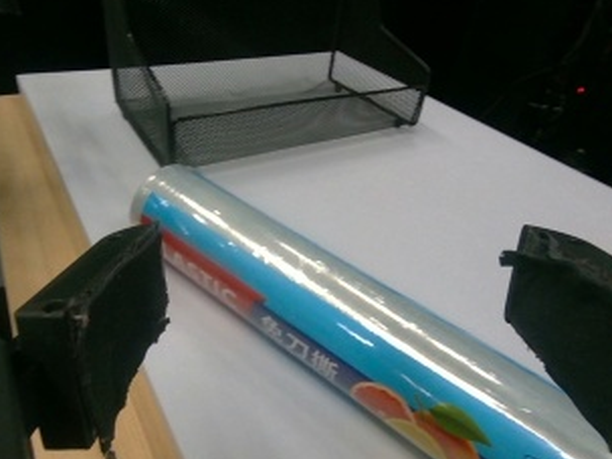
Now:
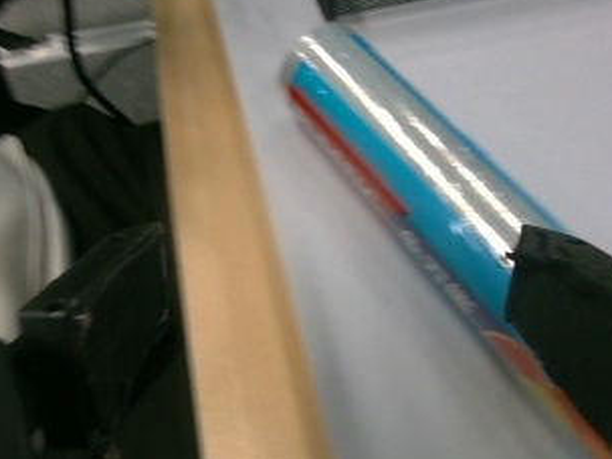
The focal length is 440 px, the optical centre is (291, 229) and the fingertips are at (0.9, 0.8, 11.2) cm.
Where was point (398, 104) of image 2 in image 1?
[249, 221]
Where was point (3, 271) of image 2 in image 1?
out of view
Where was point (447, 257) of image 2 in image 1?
[306, 330]
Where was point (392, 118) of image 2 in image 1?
[243, 231]
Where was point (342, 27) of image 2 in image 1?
[186, 169]
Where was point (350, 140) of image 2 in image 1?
[205, 252]
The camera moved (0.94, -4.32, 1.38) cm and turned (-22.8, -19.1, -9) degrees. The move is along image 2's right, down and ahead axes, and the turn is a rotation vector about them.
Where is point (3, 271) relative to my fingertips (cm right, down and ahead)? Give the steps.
Match in image 1: out of view, so can't triangulate
Depth ≈ 23.9 cm
Right of the camera ≈ -15.8 cm
Down from the camera ≈ 2.3 cm
From the fingertips = (right, down, depth) - fingertips = (-15.8, 2.3, 23.9) - (0.9, 0.8, 11.2) = (-16.7, 1.5, 12.7) cm
Would closing now pinch that exact spot? no
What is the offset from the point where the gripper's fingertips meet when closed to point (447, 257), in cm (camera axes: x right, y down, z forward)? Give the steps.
Match in image 1: (306, 330)
Lens distortion: small
With the camera's turn undone = (306, 330) rotated by (22.8, 19.1, 9) degrees = (458, 166)
Parallax in y = 166 - 257 = -91 px
Pixels from centre = 166 - 229 = -63 px
Depth = (focal length × move down - pixels from centre × move ahead) / parallax = (440 × (-4.32) - (-63) × 1.38) / (-91) = (-1900.8 - (-86.94)) / (-91) = -1813.86 / (-91) = 19.9 cm
Right of the camera = (x - centre x) × depth / focal length = (447 - 291) × 19.9 / 440 = 7.1 cm
Down from the camera = (y - centre y) × depth / focal length = (257 - 229) × 19.9 / 440 = 1.3 cm
From the fingertips = (right, down, depth) - fingertips = (7.1, 1.3, 19.9) - (0.9, 0.8, 11.2) = (6.2, 0.5, 8.7) cm
Would closing now pinch that exact spot? no
